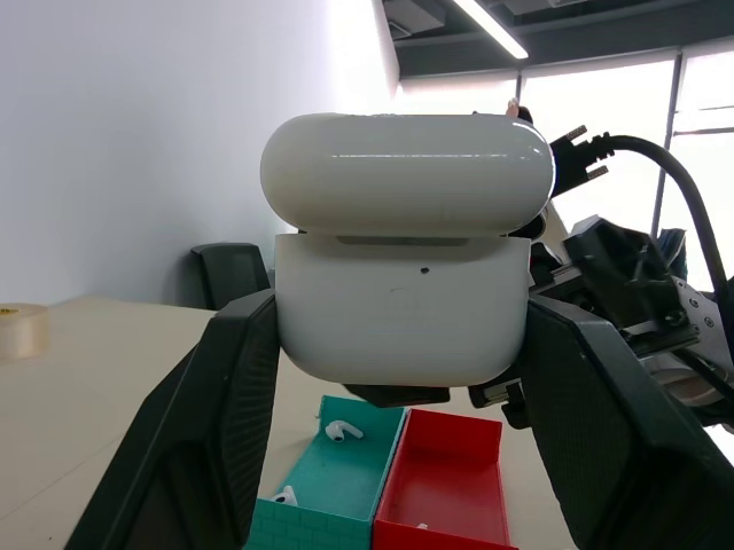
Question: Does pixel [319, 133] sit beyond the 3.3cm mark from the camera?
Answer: yes

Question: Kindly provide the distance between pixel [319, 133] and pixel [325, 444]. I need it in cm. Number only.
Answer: 37.1

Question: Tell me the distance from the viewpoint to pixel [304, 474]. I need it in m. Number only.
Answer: 0.355

